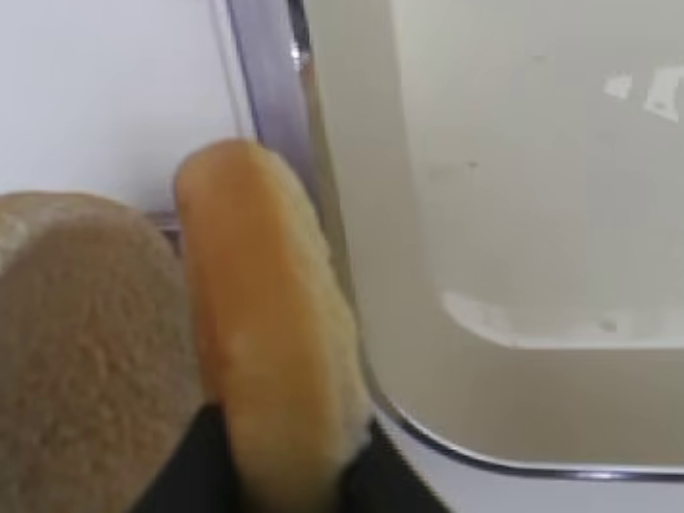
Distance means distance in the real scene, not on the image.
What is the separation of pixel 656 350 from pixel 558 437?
2.6cm

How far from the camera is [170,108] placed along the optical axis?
0.178m

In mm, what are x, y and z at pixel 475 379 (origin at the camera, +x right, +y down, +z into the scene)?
(25, 24, 182)

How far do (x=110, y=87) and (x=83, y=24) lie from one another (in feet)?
0.041

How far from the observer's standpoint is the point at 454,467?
207 millimetres

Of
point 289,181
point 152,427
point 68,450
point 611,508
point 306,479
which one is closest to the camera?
point 306,479

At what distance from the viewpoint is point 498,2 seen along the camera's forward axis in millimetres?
155

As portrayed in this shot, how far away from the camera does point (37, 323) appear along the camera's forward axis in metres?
0.140

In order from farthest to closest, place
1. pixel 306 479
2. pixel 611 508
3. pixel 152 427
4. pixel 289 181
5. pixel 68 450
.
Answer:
pixel 611 508, pixel 152 427, pixel 68 450, pixel 289 181, pixel 306 479

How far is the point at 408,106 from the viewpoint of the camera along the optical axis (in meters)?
0.167

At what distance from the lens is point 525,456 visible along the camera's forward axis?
0.561 ft

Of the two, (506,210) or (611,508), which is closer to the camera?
(506,210)

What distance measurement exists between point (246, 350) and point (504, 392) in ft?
0.295

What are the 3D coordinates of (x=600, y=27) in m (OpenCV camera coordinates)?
(0.041, -0.037, 0.154)

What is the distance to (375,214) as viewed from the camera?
0.176m

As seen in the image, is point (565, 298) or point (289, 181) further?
point (565, 298)

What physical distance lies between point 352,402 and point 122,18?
99 millimetres

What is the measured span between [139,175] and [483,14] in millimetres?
74

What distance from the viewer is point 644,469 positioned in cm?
16.5

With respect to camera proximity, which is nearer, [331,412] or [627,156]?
[331,412]

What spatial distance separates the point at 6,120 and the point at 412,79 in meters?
0.082

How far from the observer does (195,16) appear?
16.7 cm

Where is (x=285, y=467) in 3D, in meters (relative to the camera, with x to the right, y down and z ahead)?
(-0.006, 0.022, 0.098)
